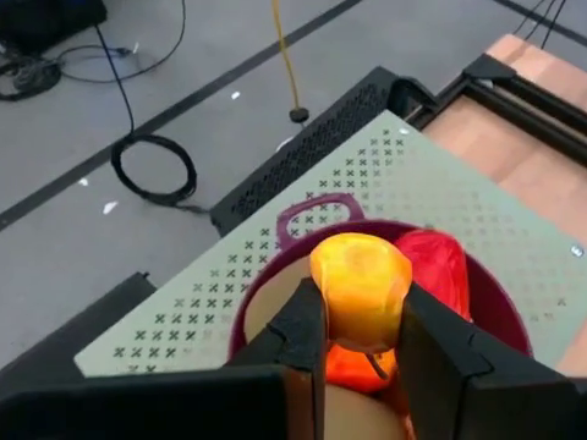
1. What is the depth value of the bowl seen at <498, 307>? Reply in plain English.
The depth is 20.3 cm.
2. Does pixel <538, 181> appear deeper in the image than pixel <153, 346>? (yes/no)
Yes
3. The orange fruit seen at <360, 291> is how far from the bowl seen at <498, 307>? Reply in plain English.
Straight line: 15.2 cm.
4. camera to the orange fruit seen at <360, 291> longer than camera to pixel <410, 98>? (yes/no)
No
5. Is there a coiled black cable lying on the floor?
Yes, a coiled black cable is lying on the floor.
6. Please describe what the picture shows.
A dark gripper holds an orange-yellow object above a purple-rimmed container of other items, which rests on a pale perforated surface above a grey floor with cables.
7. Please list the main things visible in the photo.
Gripper, orange-yellow object, red object, container, perforated board, cables, floor
